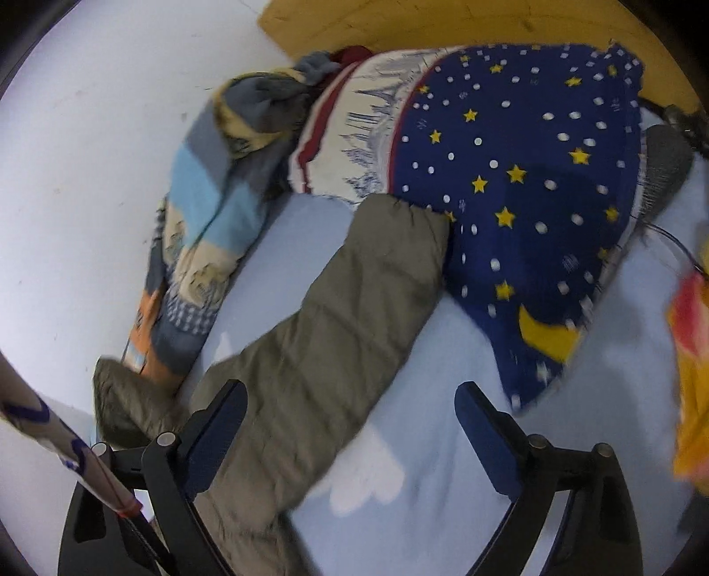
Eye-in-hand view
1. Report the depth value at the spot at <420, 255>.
The camera sees the spot at <420, 255> at a depth of 229 mm.
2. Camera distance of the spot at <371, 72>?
The spot at <371, 72> is at a depth of 307 mm.
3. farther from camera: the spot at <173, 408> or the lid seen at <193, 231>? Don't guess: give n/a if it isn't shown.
n/a
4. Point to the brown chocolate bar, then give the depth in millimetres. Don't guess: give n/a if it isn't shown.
n/a
